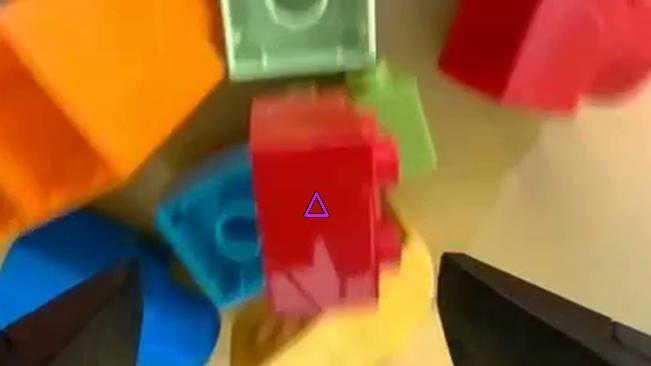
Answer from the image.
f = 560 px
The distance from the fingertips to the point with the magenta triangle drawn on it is 24 mm.
